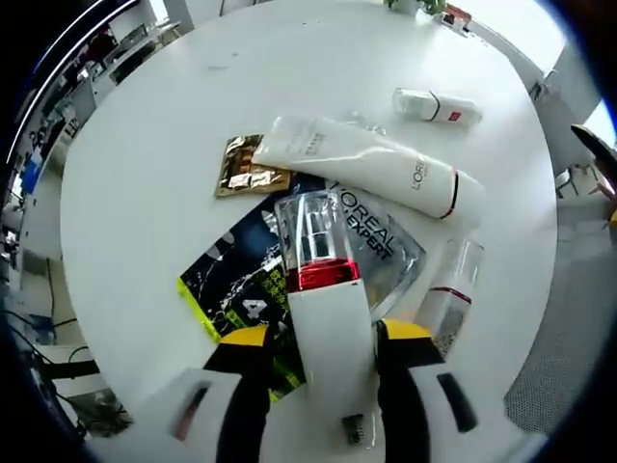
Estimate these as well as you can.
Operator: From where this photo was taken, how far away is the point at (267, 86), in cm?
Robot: About 19.5 cm
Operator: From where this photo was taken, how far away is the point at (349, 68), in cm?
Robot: About 20.5 cm
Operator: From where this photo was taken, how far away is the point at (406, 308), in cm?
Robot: About 12.7 cm
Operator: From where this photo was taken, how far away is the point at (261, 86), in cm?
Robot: About 19.5 cm
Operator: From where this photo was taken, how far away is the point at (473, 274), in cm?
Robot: About 10.9 cm
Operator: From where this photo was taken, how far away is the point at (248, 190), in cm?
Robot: About 15.3 cm
